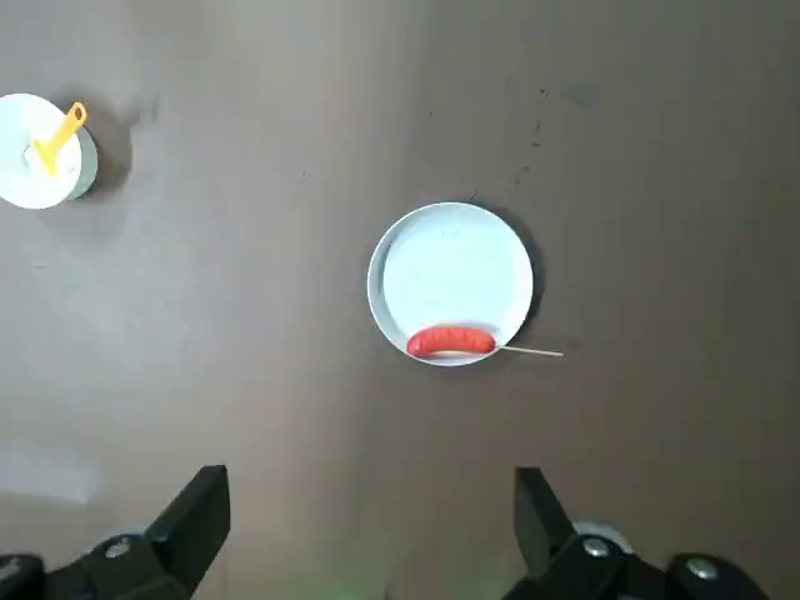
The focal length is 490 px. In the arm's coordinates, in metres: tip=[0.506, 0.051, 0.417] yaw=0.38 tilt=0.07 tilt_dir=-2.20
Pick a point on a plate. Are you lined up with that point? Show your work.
Plate: at (451, 265)
Where the gripper would land: (417, 295)
Offset right in the picture ≈ 0.038 m
Offset up in the picture ≈ 0.034 m
Picture right, in the arm's axes = (cos(yaw), sin(yaw)) = (cos(0.38), sin(0.38)) = (0.929, 0.371)
Picture up, in the arm's axes = (-sin(yaw), cos(yaw)) = (-0.371, 0.929)
Move = offset right × picture right + offset up × picture up = 0.038 × (0.929, 0.371) + 0.034 × (-0.371, 0.929) = (0.023, 0.046) m
New position = tip + move = (0.506, 0.051) + (0.023, 0.046) = (0.529, 0.097) m
Distance to move = √(0.023² + 0.046²) = 0.051 m
Lined up (within 0.02 m)? 0.051 ≥ 0.02, so no
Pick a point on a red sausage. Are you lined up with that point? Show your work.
Red sausage: at (426, 343)
Where the gripper would land: (417, 295)
Offset right in the picture ≈ 0.011 m
Offset up in the picture ≈ -0.051 m
Picture right, in the arm's axes = (cos(yaw), sin(yaw)) = (cos(0.38), sin(0.38)) = (0.929, 0.371)
Picture up, in the arm's axes = (-sin(yaw), cos(yaw)) = (-0.371, 0.929)
Move = offset right × picture right + offset up × picture up = 0.011 × (0.929, 0.371) + (-0.051) × (-0.371, 0.929) = (0.029, -0.043) m
New position = tip + move = (0.506, 0.051) + (0.029, -0.043) = (0.535, 0.008) m
Distance to move = √(0.029² + (-0.043)²) = 0.052 m
Lined up (within 0.02 m)? 0.052 ≥ 0.02, so no
